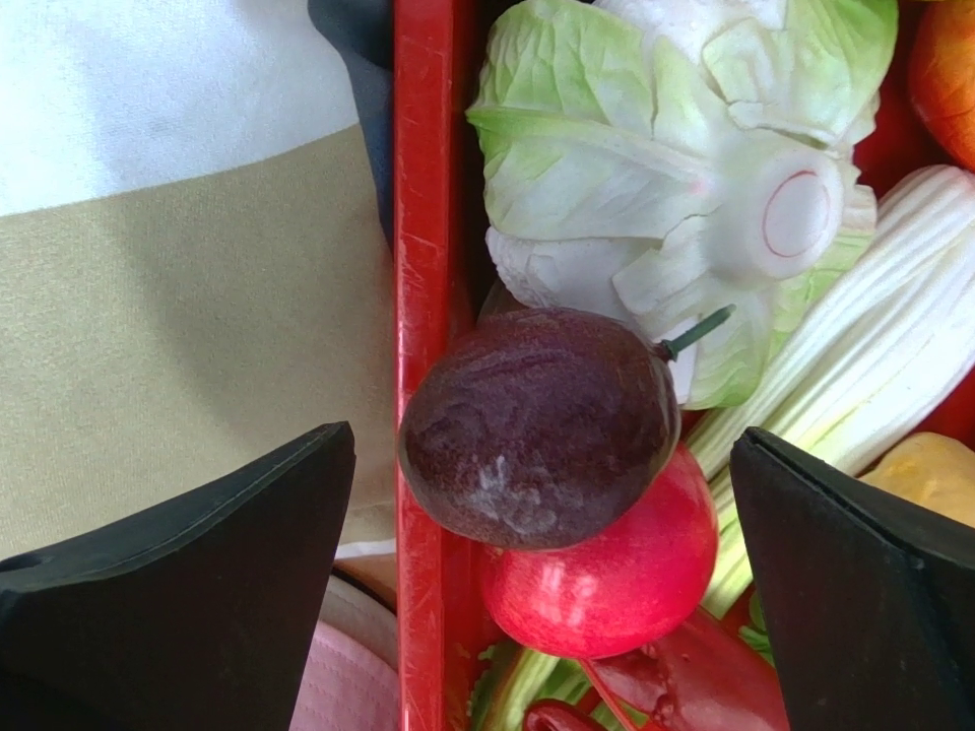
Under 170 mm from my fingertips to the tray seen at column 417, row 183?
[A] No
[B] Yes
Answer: B
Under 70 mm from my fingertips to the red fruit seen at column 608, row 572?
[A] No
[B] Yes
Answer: B
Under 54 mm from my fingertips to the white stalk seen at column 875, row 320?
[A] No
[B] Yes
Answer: A
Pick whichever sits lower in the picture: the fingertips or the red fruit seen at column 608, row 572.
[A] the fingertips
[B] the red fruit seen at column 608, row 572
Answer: B
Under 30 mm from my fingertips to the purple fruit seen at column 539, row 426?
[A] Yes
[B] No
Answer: A
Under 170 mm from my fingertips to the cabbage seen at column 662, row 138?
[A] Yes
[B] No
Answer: A
